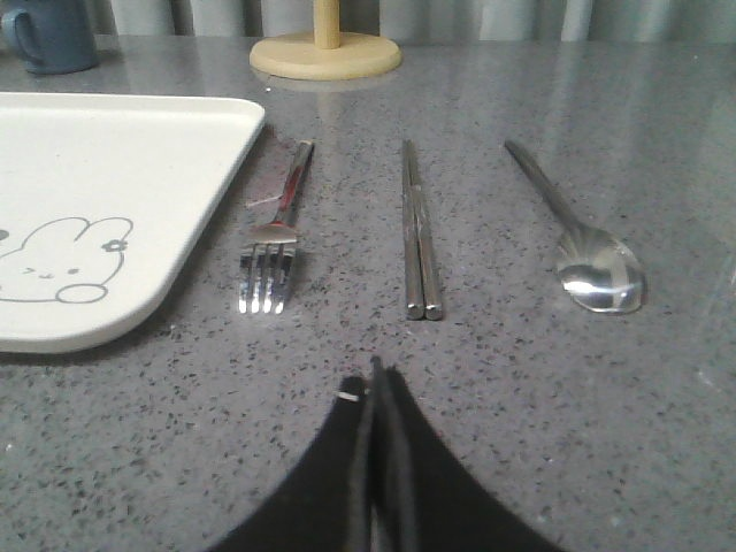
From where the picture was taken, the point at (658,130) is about 40 centimeters away.
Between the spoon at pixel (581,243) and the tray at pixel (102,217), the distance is 24 centimeters.
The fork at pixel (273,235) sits 25 centimeters from the camera.
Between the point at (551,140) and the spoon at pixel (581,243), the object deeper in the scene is the point at (551,140).
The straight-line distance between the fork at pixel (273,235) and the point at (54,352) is 10 centimeters.
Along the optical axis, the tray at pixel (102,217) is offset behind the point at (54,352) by 9 centimeters.
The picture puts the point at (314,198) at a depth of 32 centimeters.
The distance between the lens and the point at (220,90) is 48 centimeters.
